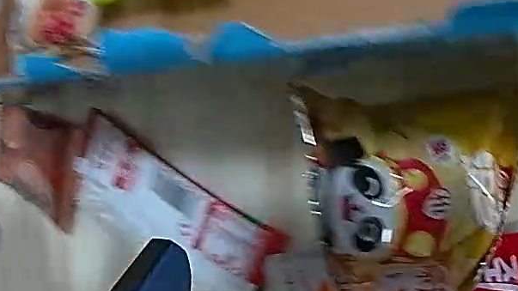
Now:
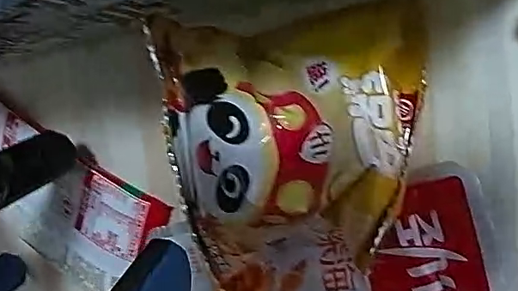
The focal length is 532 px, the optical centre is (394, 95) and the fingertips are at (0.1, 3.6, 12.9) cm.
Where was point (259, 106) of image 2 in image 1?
[390, 170]
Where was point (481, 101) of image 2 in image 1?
out of view
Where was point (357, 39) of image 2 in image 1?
[471, 124]
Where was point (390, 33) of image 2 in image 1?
[496, 119]
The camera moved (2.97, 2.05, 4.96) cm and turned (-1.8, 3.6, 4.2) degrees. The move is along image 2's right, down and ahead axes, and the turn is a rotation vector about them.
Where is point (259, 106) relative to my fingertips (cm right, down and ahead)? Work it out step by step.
In image 1: (390, 170)
Lens distortion: small
With the camera's turn undone = (390, 170) rotated by (1.8, -3.6, -4.2) degrees = (362, 154)
Disparity in x = 362 − 259 = 103 px
Pixels from centre = 362 − 394 = -32 px
Depth = (focal length × move right − pixels from centre × move ahead) ÷ disparity = (532 × 2.97 − (-32) × 4.96) ÷ 103 = (1580.04 − (-158.72)) ÷ 103 = 1738.76 ÷ 103 = 16.9 cm
Right of the camera = (x − centre x) × depth ÷ focal length = (259 − 394) × 16.9 ÷ 532 = -4.3 cm
Down from the camera = (y − centre y) × depth ÷ focal length = (106 − 95) × 16.9 ÷ 532 = 0.3 cm
Offset = (right, down, depth) − fingertips = (-4.3, 0.3, 16.9) − (0.1, 3.6, 12.9) = (-4.4, -3.3, 4.0) cm
If I closed now, would that point be between the fingertips? no
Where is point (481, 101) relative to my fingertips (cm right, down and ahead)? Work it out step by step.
In image 1: out of view, so can't triangulate
Estimated depth ≈ 17.6 cm
Right of the camera = (x − centre x) × depth ÷ focal length = (481 − 394) × 17.6 ÷ 532 = 2.9 cm
Down from the camera = (y − centre y) × depth ÷ focal length = (101 − 95) × 17.6 ÷ 532 = 0.2 cm
Offset = (right, down, depth) − fingertips = (2.9, 0.2, 17.6) − (0.1, 3.6, 12.9) = (2.8, -3.4, 4.7) cm
If I closed now, would that point be between the fingertips? no
